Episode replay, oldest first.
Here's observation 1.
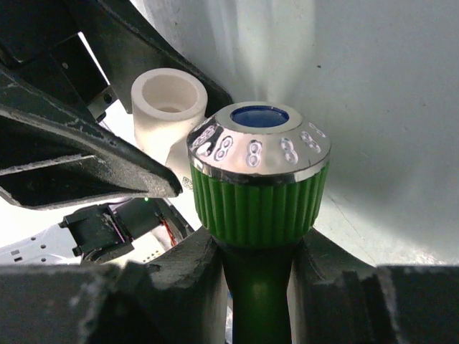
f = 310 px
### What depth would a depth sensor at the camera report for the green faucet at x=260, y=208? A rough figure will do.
~71 mm

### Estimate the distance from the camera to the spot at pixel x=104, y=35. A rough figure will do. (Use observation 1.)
~163 mm

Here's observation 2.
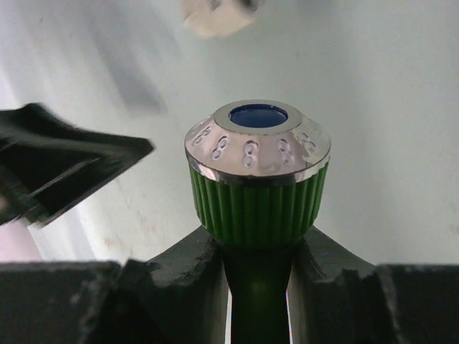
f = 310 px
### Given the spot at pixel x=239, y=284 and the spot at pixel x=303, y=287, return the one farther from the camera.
The spot at pixel x=239, y=284

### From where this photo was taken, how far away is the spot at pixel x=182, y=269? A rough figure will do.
~77 mm

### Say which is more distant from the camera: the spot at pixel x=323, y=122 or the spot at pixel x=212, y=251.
The spot at pixel x=323, y=122

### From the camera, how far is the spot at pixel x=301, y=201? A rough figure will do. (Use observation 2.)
~78 mm

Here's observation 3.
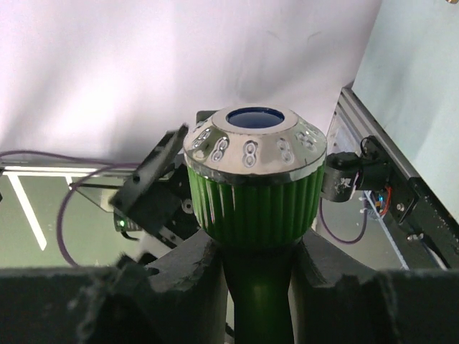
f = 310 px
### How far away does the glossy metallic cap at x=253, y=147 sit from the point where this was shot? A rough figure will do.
~71 mm

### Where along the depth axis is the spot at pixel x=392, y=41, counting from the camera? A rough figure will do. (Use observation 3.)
~583 mm

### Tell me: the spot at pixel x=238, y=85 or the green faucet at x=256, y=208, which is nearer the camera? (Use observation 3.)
The green faucet at x=256, y=208

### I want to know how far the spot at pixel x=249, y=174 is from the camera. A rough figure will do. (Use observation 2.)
~72 mm

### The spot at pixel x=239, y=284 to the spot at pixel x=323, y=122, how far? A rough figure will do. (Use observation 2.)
~164 mm

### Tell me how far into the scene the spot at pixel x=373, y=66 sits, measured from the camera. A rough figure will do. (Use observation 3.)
~653 mm

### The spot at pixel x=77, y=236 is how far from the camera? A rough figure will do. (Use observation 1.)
~469 mm

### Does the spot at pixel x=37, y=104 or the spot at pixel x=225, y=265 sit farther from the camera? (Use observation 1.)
The spot at pixel x=37, y=104

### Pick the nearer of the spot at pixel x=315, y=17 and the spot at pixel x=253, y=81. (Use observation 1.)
The spot at pixel x=315, y=17

